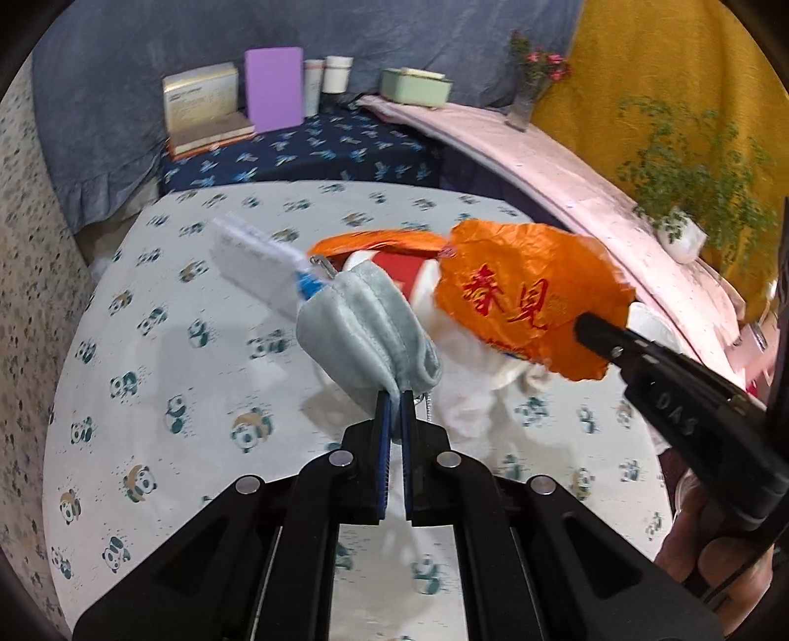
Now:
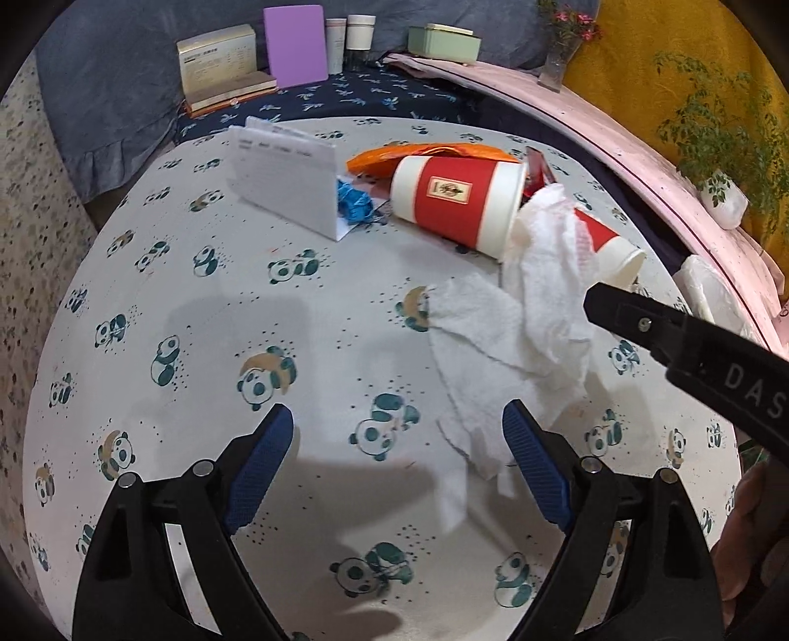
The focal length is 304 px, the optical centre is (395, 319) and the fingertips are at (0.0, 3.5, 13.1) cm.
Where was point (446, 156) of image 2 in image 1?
[387, 252]
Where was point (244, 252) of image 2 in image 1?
[229, 329]
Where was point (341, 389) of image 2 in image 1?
[303, 439]
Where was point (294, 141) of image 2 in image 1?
[264, 250]
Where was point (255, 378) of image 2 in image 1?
[244, 431]
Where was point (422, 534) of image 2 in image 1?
[359, 537]
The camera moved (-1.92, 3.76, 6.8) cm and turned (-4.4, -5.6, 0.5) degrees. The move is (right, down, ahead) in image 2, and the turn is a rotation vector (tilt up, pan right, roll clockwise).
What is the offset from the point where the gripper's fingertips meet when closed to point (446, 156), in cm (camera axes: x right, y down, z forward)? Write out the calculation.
Match in image 1: (387, 252)
Lens distortion: too large to triangulate
Depth ≈ 20.7 cm
Right of the camera ≈ 3.9 cm
Down from the camera ≈ -12.5 cm
Offset = (right, down, depth) - fingertips = (3.9, -12.5, 20.7) - (0.0, 3.5, 13.1) = (3.9, -16.0, 7.6) cm
Would the fingertips close on that exact spot? no
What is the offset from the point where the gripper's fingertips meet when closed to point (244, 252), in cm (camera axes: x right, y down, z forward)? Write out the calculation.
Match in image 1: (229, 329)
Lens distortion: too large to triangulate
Depth ≈ 19.5 cm
Right of the camera ≈ -10.8 cm
Down from the camera ≈ -4.8 cm
Offset = (right, down, depth) - fingertips = (-10.8, -4.8, 19.5) - (0.0, 3.5, 13.1) = (-10.8, -8.3, 6.4) cm
Would the fingertips close on that exact spot? no
